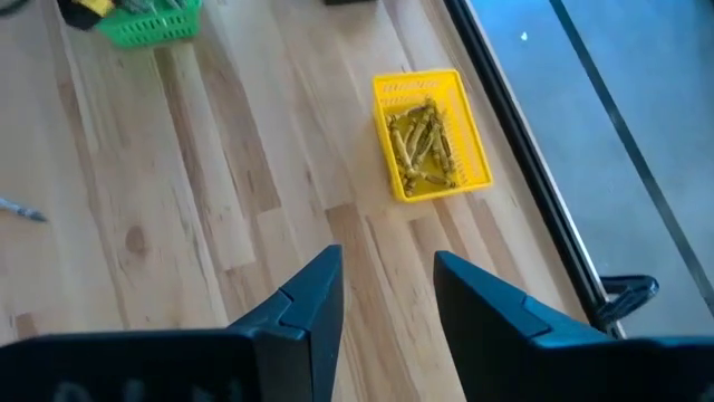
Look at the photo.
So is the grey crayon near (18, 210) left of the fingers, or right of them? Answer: left
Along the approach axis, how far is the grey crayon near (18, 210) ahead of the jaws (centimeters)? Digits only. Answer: 23.2
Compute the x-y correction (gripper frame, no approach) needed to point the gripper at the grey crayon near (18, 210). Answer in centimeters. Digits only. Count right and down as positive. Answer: (-35.3, 7.7)
